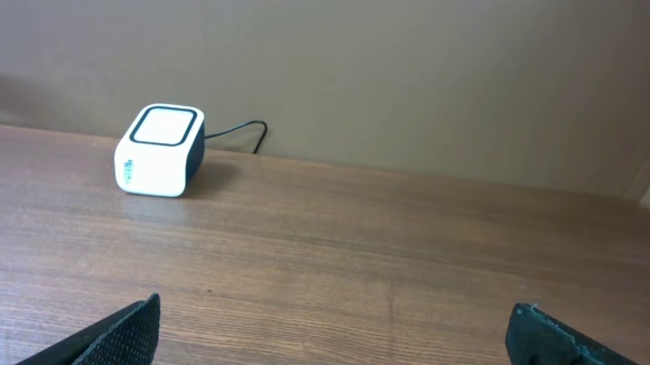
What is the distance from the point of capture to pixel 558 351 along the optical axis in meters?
0.072

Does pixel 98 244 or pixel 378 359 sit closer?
pixel 378 359

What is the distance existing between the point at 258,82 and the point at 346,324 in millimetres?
410

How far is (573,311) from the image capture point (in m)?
0.364

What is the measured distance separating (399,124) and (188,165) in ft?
1.100

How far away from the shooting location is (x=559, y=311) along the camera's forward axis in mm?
362

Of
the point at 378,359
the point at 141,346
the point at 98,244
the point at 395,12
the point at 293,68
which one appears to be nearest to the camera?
the point at 141,346

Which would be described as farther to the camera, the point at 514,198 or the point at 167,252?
the point at 514,198

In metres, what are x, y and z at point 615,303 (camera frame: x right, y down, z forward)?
(0.315, 0.132, 0.381)

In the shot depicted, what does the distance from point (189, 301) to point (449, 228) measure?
33.0 centimetres

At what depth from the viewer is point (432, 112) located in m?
0.593

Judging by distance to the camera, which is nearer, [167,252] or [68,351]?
[68,351]

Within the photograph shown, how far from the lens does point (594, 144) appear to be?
60.2 cm

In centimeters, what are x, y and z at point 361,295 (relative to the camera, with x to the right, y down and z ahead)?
(3.6, 11.1, 35.5)

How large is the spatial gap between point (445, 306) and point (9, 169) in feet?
1.918

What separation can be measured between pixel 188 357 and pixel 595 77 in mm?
665

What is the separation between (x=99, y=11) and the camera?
0.552 meters

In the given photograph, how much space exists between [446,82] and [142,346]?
0.573 meters

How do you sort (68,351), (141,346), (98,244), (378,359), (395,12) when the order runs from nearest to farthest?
(68,351) → (141,346) → (378,359) → (98,244) → (395,12)

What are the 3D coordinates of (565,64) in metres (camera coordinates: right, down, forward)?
(0.370, -0.182, 0.549)

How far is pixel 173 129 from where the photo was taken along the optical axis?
49.1 cm

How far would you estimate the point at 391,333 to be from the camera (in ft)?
1.041

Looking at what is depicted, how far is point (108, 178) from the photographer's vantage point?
506 millimetres
